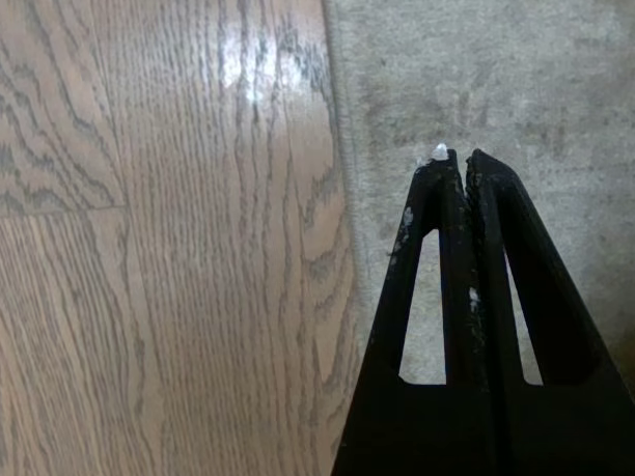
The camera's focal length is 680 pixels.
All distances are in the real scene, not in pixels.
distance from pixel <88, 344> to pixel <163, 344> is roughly two inches
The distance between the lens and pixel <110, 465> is twenty-three inches.
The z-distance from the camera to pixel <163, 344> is twenty-two inches.
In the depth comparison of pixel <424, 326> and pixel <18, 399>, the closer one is pixel <424, 326>.
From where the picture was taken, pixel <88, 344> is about twenty-two inches away.
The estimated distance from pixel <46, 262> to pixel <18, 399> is five inches.
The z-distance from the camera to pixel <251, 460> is twenty-two inches.
